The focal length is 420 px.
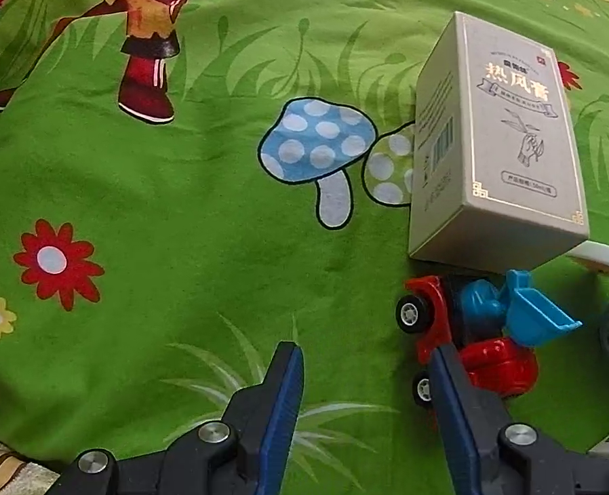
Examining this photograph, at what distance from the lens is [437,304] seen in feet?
0.433

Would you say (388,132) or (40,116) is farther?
(388,132)

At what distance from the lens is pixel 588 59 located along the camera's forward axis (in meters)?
0.226

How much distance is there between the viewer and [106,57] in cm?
16.0

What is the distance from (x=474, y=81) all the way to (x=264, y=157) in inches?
3.43

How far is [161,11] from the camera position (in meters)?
0.177

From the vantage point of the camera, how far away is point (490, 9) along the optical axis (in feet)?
0.763

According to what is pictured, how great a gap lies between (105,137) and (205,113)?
0.046 meters

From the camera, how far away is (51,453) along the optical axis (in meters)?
0.114

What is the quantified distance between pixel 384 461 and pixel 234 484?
0.268 feet

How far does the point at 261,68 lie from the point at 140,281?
0.116m

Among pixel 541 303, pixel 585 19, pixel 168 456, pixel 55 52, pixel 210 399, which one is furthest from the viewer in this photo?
pixel 585 19

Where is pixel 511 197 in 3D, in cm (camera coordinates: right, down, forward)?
(6.4, -1.6, 11.8)

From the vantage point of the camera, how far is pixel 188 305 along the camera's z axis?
142 millimetres

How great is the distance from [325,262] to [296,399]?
6.2 cm

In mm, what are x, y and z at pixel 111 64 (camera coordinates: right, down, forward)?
(-89, -81, 161)

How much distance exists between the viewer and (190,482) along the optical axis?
0.066 metres

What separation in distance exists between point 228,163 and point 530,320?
0.125m

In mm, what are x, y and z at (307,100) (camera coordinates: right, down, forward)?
(0, -67, 184)

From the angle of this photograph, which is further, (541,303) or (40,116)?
(40,116)

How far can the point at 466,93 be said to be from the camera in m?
0.130

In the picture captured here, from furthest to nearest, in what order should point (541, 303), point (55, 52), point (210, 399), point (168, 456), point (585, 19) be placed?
point (585, 19) > point (55, 52) > point (210, 399) > point (541, 303) > point (168, 456)
